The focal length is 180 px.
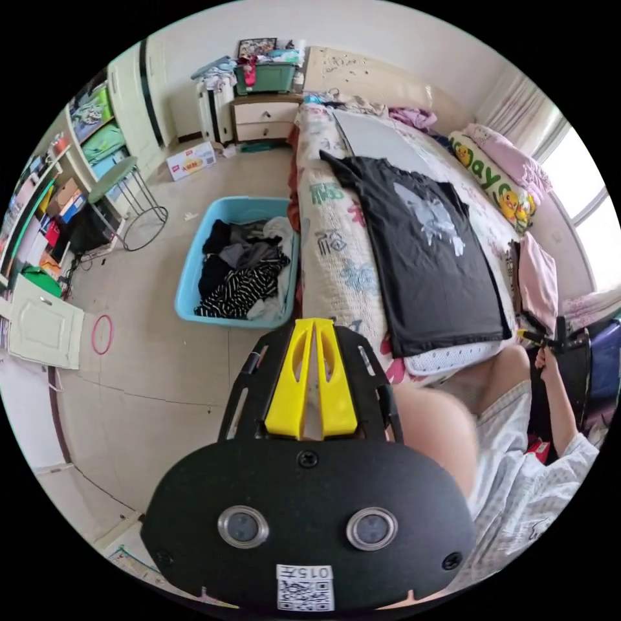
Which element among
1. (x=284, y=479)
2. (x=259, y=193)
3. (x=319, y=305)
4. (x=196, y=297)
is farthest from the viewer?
(x=259, y=193)

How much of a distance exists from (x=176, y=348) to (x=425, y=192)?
4.741 feet

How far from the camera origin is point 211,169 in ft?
3.77

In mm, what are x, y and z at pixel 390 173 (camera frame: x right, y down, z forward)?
(314, -574, 553)

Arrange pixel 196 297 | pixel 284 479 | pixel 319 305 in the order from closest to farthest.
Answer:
pixel 284 479 < pixel 319 305 < pixel 196 297

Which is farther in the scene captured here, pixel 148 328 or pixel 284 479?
pixel 148 328

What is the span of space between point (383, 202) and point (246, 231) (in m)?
0.67

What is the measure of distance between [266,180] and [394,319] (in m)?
1.43

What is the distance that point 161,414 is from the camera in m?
0.75

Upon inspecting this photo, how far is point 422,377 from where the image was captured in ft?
1.30

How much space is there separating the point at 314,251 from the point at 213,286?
20.26 inches

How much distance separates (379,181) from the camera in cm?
52.6

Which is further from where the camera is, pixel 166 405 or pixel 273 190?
pixel 273 190

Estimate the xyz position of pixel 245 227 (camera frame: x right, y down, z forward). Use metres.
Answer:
(-0.344, -0.461, 0.842)

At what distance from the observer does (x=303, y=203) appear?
0.54 m

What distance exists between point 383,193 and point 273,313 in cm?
62.2

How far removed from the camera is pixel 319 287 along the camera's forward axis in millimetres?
436

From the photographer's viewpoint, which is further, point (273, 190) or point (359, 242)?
point (273, 190)

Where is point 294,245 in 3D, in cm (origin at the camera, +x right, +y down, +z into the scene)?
(-7.6, -31.2, 76.4)

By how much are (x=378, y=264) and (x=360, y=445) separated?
44.8 cm

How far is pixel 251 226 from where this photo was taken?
846 millimetres

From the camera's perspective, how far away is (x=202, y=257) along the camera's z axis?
0.72 meters

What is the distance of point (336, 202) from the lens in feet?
1.61
